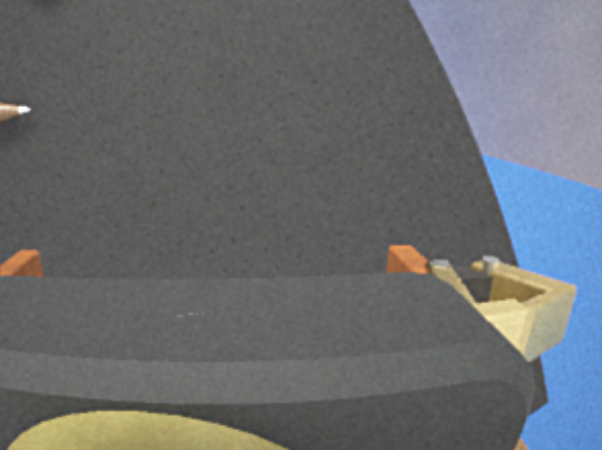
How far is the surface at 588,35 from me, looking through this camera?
296 millimeters
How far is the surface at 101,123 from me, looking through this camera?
152 millimeters
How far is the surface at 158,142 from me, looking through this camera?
157 millimeters
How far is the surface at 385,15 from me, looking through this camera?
153 millimeters
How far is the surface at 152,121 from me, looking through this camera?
154 millimeters
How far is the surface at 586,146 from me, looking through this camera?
387 millimeters
